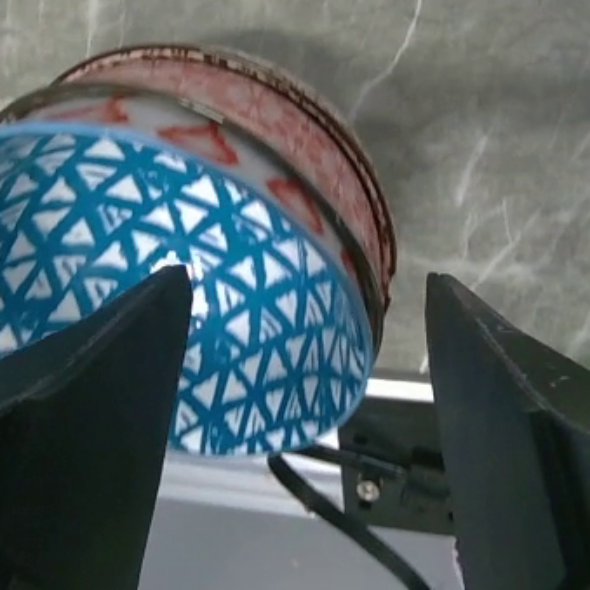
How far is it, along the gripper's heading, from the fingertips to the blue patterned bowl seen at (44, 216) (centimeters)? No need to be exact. Looks like 4 centimetres.
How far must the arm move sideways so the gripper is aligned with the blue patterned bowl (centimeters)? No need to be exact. Roughly 8 centimetres left for the blue patterned bowl.
